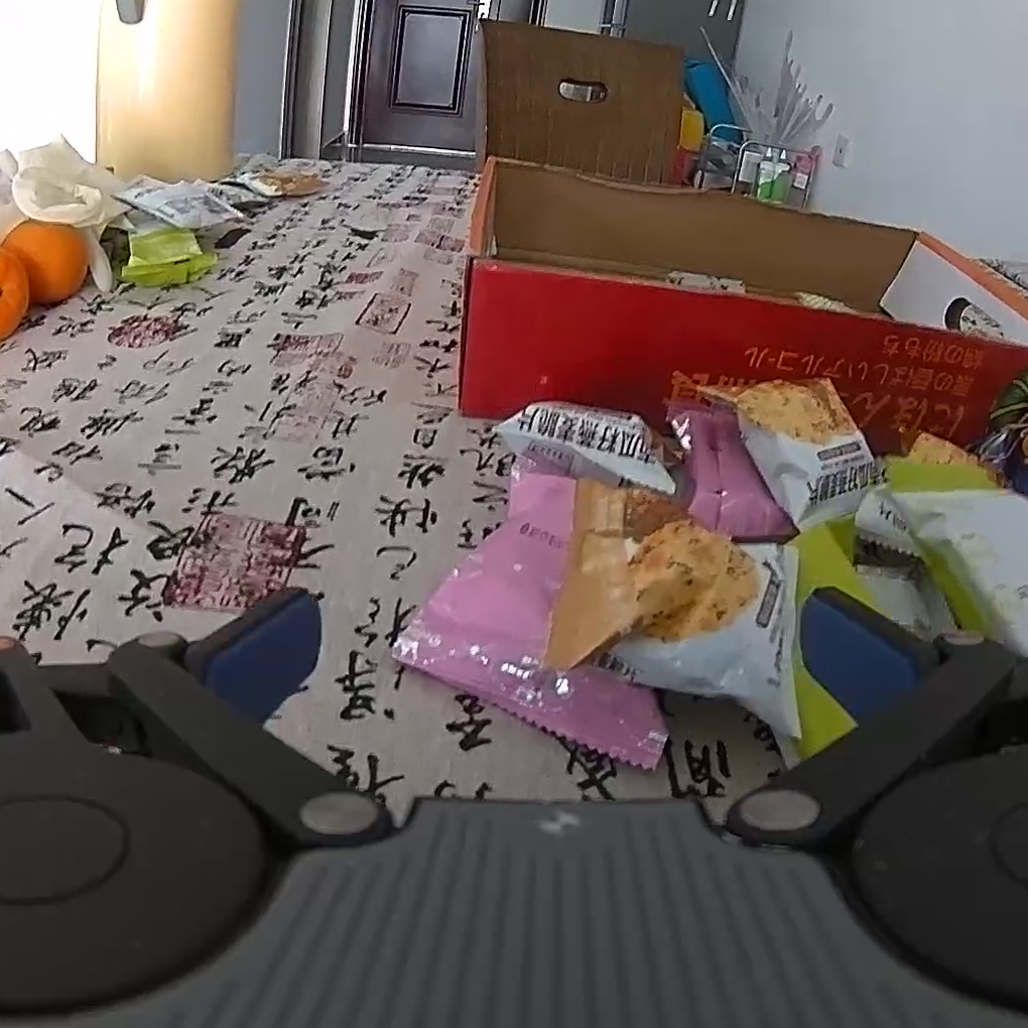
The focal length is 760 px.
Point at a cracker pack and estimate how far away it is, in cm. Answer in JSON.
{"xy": [806, 444], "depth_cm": 25.8}
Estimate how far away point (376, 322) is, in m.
0.396
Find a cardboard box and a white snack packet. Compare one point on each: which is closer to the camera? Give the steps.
Cardboard box: at (594, 281), depth ≈ 29.3 cm
White snack packet: at (599, 444), depth ≈ 25.8 cm
Depths: 25.8 < 29.3
Closer: white snack packet
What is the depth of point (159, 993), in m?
0.034
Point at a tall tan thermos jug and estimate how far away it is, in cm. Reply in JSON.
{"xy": [167, 26], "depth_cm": 52.7}
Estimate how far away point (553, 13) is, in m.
4.361
